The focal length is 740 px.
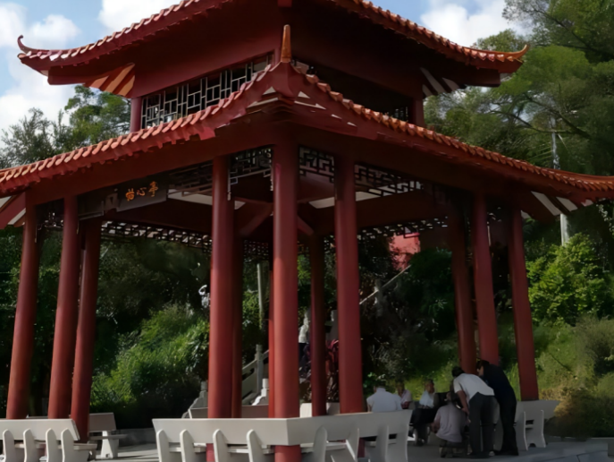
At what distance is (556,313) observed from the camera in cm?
1852

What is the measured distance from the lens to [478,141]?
20323 mm

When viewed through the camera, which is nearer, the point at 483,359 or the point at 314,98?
the point at 314,98

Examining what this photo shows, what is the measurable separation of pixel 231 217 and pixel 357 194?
13.6ft

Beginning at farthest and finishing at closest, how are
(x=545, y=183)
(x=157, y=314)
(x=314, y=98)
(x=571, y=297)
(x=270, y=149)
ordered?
(x=157, y=314) > (x=571, y=297) > (x=545, y=183) > (x=270, y=149) > (x=314, y=98)

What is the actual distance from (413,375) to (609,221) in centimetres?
759

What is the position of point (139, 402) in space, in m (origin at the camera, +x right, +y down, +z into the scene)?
(-4.01, 4.11, 18.32)

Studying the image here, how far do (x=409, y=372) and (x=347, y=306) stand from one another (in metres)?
12.0

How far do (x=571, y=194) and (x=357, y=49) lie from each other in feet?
12.2

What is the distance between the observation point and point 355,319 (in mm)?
8016

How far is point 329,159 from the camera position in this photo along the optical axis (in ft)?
28.1

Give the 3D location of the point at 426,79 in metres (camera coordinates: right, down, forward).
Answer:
(1.86, -2.35, 11.38)

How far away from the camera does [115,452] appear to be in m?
11.2

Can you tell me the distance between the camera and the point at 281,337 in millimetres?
7386

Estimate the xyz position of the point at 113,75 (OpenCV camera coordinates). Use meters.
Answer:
(-2.97, -2.38, 11.48)

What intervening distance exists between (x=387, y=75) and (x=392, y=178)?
1960mm

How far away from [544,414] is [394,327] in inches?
418

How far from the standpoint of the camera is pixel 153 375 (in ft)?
62.3

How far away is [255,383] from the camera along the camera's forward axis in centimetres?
1977

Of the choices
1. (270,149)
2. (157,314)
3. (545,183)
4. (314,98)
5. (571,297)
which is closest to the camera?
(314,98)

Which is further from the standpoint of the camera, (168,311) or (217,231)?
(168,311)

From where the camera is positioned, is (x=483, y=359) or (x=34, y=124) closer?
(x=483, y=359)

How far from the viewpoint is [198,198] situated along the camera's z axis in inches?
474
